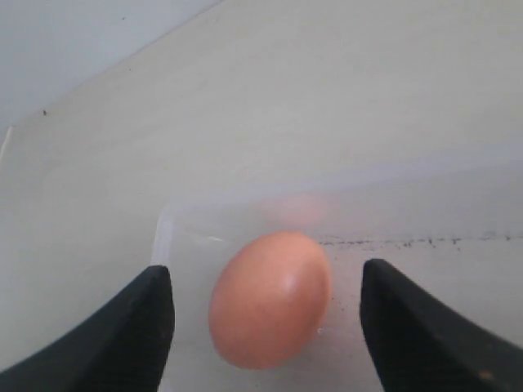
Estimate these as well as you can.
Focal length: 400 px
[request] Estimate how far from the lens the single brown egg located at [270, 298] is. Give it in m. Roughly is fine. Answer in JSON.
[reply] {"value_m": 0.14}
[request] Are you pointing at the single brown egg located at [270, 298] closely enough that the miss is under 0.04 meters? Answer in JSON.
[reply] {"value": true}
